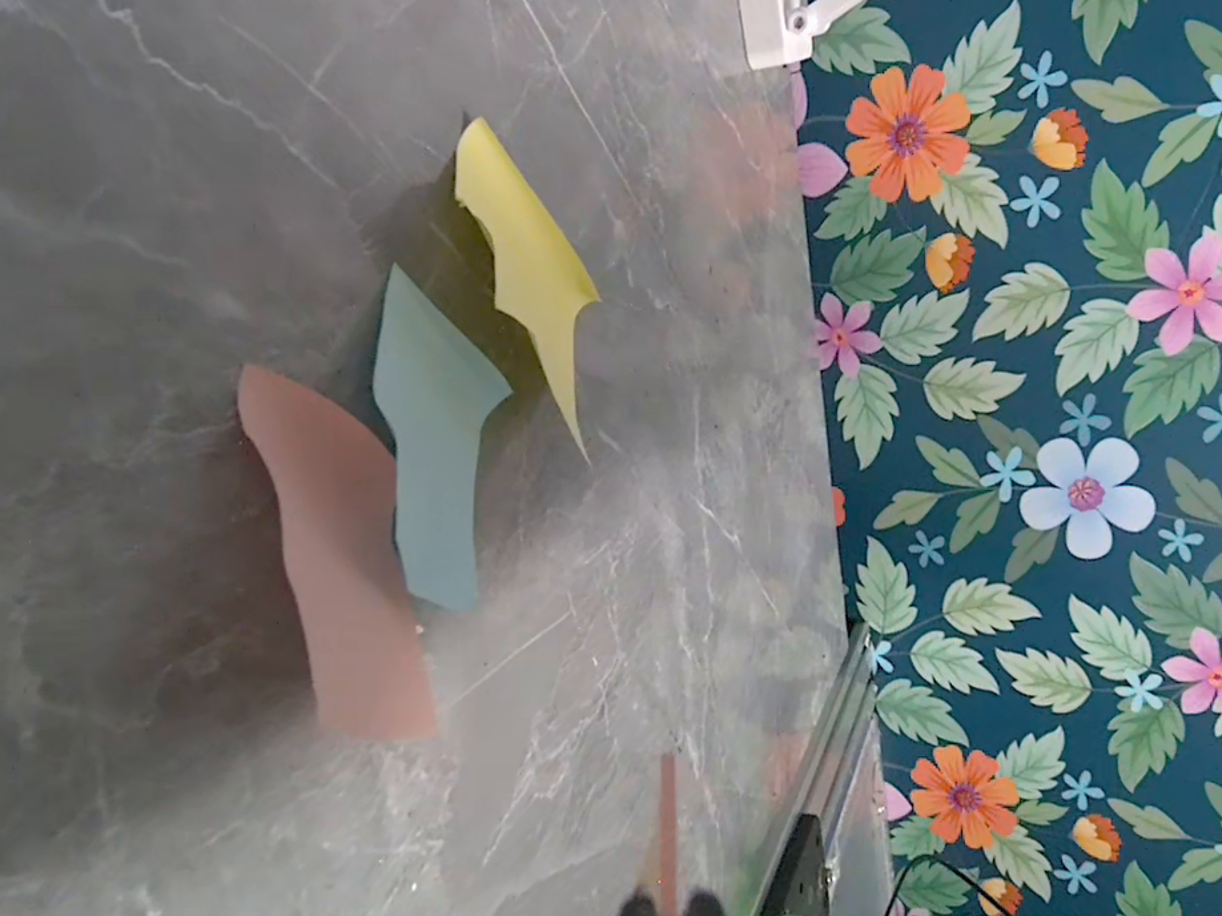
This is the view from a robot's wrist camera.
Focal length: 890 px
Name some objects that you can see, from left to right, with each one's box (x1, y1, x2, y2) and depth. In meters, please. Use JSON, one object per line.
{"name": "pink paper piece", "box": [238, 366, 438, 742], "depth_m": 0.208}
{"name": "blue paper piece", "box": [374, 268, 511, 610], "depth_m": 0.242}
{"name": "yellow paper piece", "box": [455, 118, 599, 453], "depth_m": 0.289}

